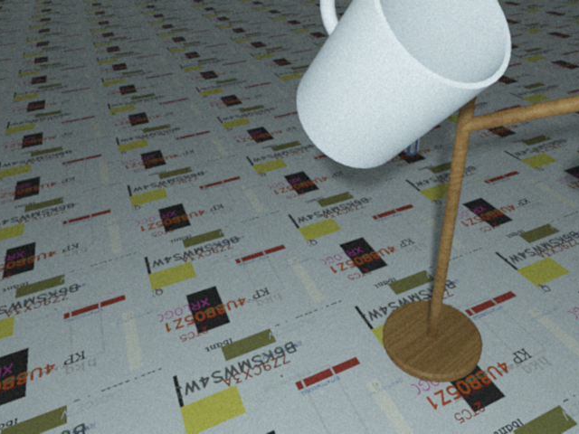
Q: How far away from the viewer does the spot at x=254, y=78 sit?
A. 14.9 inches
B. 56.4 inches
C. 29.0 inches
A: B. 56.4 inches
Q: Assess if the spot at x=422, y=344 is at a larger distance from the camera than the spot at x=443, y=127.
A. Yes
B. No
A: B. No
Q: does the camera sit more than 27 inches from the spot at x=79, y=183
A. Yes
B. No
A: A. Yes
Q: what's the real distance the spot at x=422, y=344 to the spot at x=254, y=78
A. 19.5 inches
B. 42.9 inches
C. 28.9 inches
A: B. 42.9 inches
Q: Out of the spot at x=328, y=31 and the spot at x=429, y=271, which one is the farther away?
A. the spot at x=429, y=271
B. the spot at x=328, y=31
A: A. the spot at x=429, y=271
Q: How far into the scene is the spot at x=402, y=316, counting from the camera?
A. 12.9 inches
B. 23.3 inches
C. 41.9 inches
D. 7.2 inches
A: B. 23.3 inches
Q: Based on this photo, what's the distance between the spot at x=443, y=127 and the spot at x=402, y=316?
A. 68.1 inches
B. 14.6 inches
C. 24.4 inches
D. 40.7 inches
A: C. 24.4 inches
